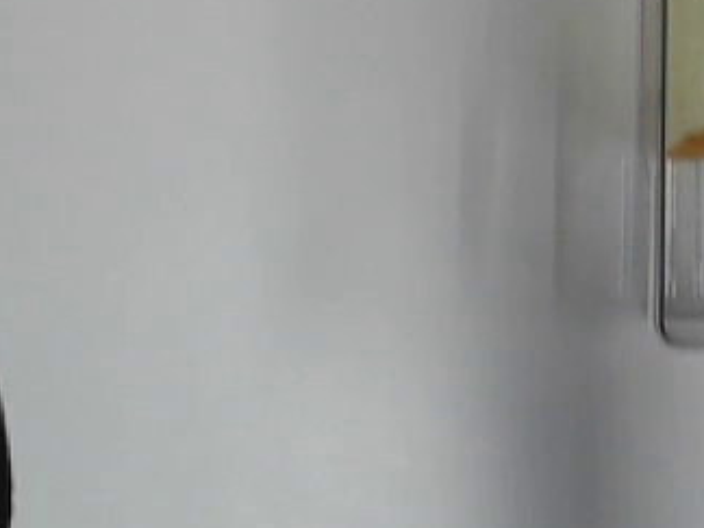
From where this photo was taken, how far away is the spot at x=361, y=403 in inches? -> 16.4 inches
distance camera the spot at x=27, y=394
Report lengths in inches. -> 16.7 inches
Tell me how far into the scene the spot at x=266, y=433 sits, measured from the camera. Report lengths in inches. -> 16.5 inches
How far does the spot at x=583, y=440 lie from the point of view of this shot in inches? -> 16.2 inches
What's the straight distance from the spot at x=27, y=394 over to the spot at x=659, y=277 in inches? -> 9.6 inches
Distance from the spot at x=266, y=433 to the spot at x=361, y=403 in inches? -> 1.5 inches
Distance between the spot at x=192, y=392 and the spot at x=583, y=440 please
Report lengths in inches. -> 5.9 inches
